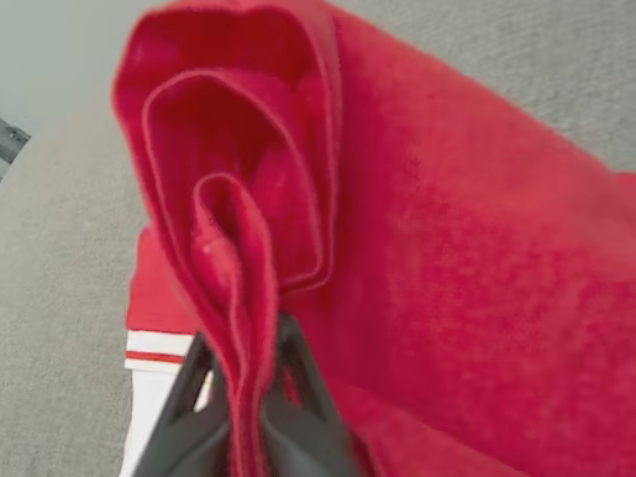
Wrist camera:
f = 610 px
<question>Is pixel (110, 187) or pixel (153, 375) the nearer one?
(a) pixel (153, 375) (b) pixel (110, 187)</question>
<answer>(a)</answer>
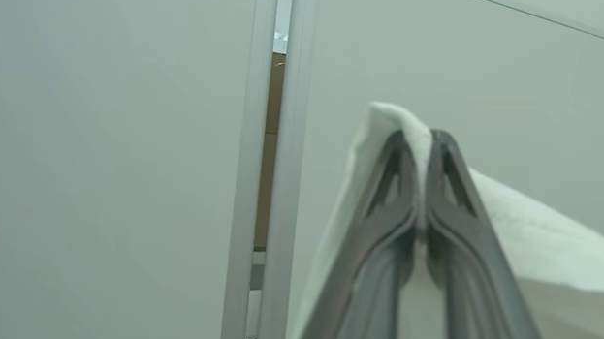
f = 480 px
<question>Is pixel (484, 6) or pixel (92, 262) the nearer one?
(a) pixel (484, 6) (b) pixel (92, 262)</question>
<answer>(b)</answer>
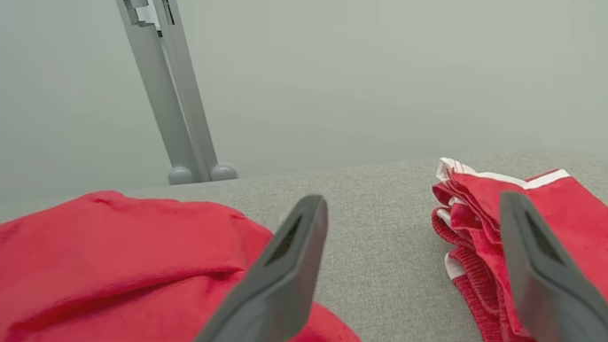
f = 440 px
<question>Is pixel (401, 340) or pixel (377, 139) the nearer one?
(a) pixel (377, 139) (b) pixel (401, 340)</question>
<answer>(b)</answer>
